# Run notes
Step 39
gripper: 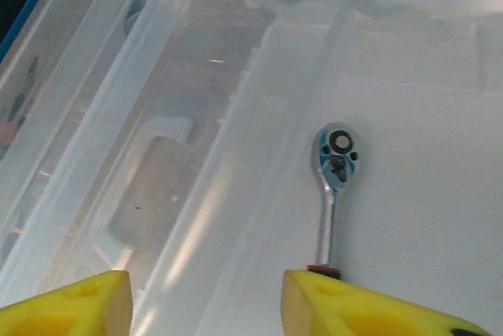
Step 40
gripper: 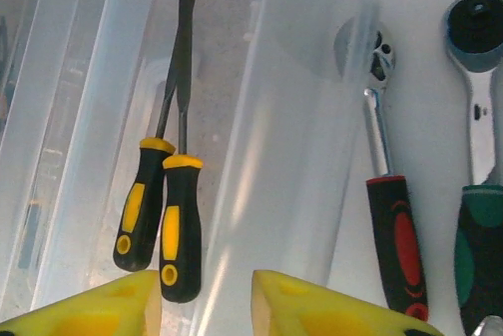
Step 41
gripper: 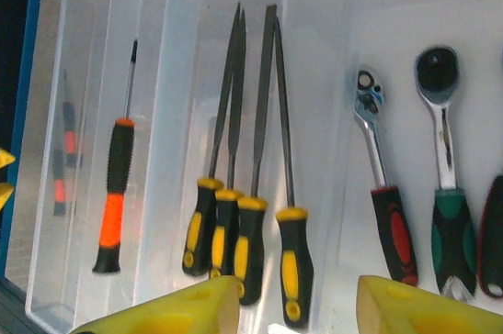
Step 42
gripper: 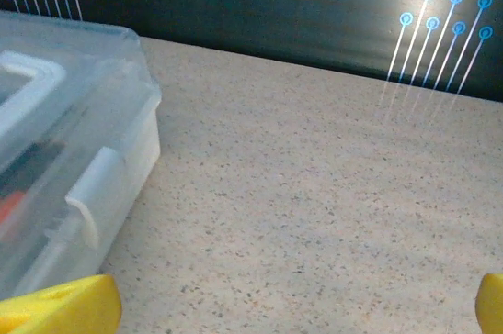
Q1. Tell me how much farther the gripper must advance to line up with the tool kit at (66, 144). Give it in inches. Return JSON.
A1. {"answer_in": 5.3}

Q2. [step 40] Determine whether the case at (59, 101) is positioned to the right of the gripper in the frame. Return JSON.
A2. {"answer": false}

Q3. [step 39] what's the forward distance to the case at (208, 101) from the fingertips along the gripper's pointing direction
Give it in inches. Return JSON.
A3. {"answer_in": 9.6}

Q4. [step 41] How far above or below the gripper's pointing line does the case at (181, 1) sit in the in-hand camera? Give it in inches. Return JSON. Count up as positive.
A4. {"up_in": 2.5}

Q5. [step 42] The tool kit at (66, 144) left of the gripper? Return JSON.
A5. {"answer": true}

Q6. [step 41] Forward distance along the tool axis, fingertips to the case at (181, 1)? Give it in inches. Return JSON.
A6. {"answer_in": 5.5}

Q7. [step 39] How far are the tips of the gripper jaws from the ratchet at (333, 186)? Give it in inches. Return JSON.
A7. {"answer_in": 6.0}

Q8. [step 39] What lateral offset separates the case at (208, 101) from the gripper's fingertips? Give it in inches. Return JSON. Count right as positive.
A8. {"right_in": 0.2}

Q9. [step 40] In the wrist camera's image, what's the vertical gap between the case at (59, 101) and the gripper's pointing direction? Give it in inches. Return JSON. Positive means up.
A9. {"up_in": 0.2}

